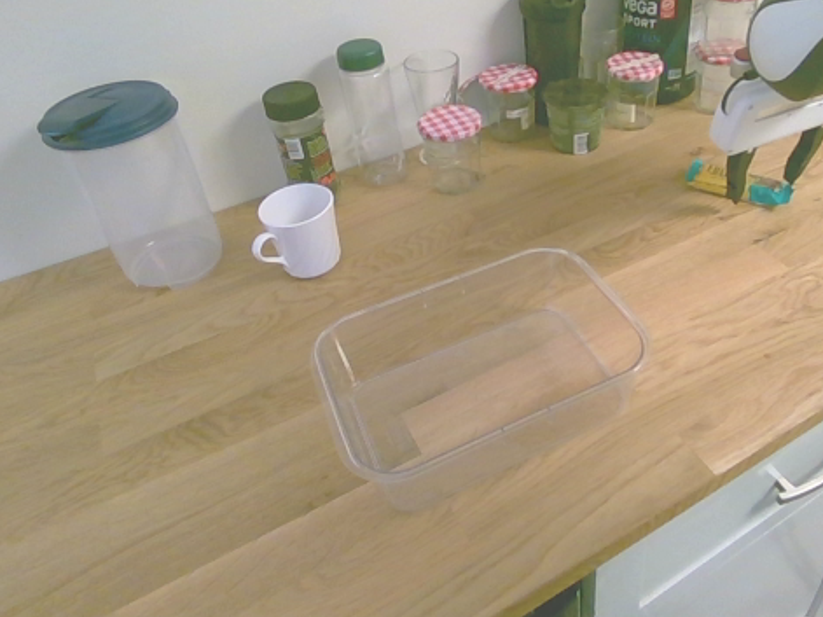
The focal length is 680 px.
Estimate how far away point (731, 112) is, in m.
0.71
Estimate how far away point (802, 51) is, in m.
0.54
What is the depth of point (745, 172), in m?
0.79
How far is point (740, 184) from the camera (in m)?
0.80
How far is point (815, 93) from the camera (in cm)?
56.4
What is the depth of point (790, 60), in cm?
55.1
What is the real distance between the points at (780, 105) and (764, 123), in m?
0.02
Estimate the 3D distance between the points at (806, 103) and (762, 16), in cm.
20.7
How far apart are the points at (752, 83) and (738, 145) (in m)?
0.07
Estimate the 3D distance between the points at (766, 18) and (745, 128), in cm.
17.3
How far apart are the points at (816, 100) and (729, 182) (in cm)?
13.4
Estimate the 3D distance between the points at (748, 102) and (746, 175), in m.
0.12
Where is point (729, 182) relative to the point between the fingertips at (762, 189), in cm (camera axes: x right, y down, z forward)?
-5.0, -0.7, -2.6
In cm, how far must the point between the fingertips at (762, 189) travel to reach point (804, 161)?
5.8
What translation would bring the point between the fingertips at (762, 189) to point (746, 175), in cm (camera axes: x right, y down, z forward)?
-3.9, -1.4, -5.5
